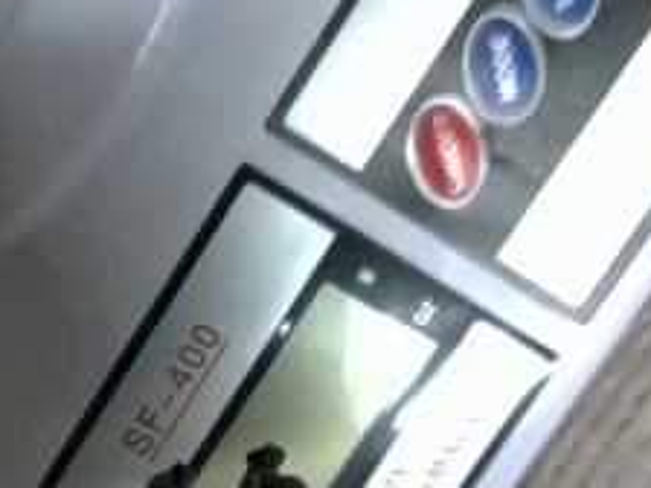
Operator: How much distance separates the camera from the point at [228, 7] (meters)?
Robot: 0.129
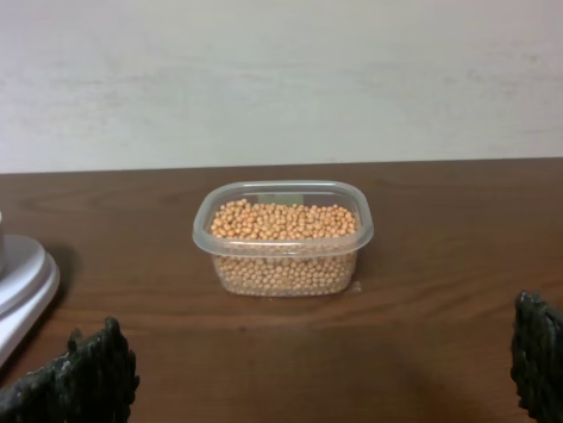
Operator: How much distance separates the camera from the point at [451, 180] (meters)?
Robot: 0.560
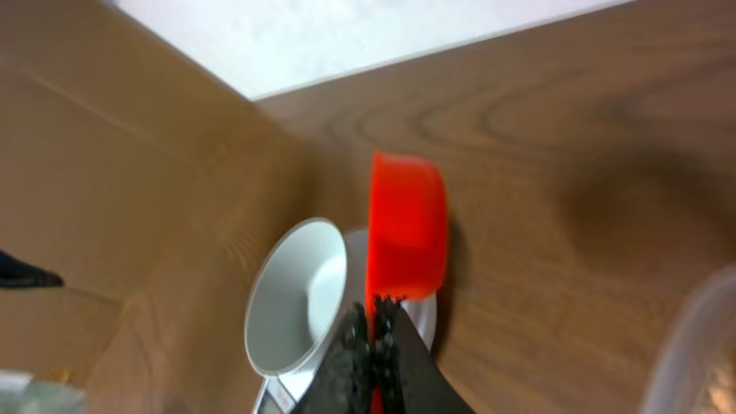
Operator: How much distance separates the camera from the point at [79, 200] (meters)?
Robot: 0.839
